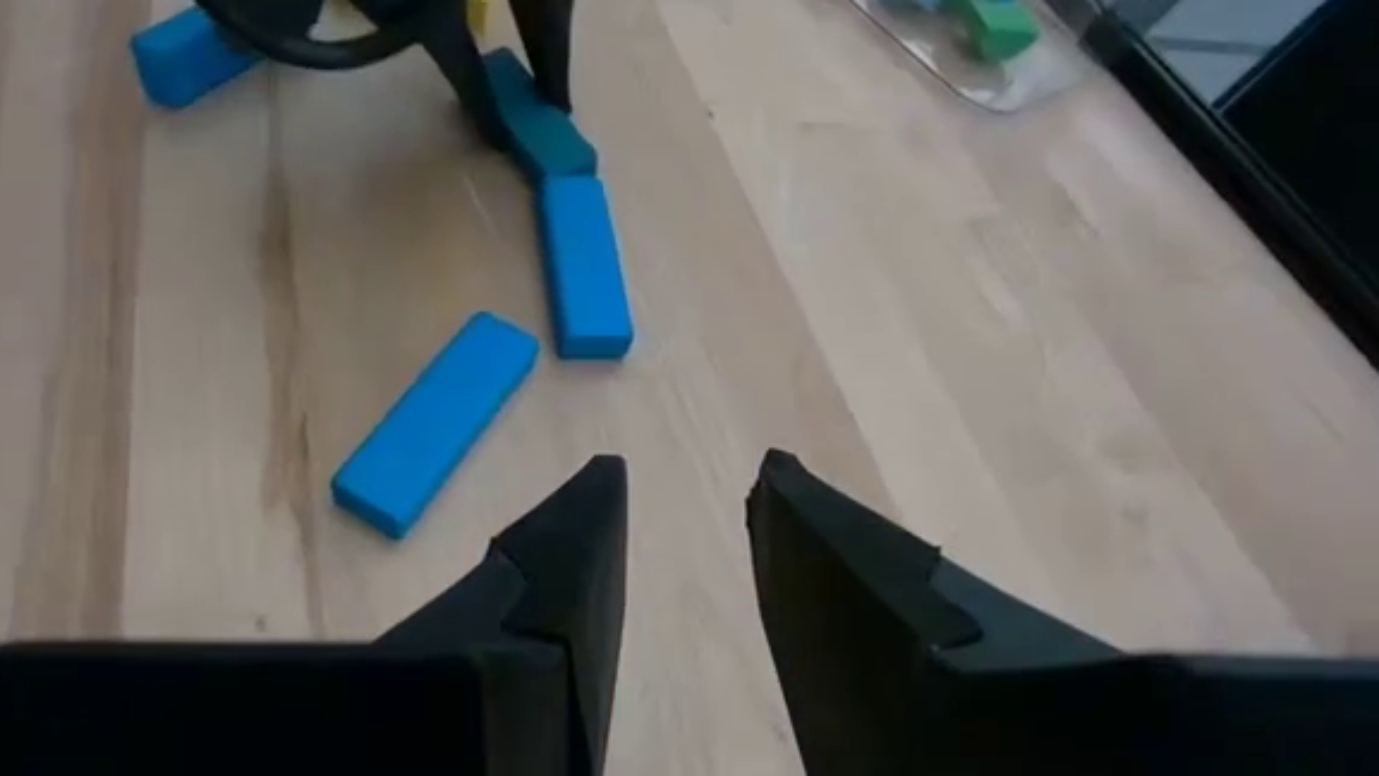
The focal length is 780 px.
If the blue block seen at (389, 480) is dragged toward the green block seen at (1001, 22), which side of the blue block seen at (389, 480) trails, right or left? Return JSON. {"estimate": "left"}
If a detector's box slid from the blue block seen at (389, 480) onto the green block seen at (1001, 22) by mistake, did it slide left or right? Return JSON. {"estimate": "right"}
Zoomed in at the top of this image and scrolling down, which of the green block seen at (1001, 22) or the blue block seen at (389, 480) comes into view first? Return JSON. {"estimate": "the green block"}
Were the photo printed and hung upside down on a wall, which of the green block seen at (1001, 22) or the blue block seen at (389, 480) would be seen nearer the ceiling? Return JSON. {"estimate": "the blue block"}
